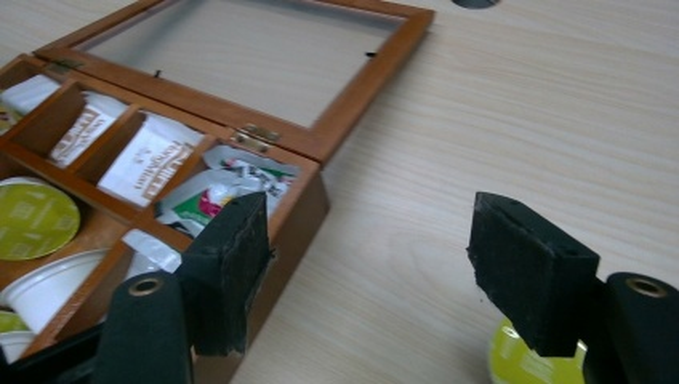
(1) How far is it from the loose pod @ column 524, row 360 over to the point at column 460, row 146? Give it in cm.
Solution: 14.1 centimetres.
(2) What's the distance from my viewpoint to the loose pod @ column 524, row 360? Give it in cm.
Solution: 13.9 centimetres.
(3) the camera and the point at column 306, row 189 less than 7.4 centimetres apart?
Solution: No.
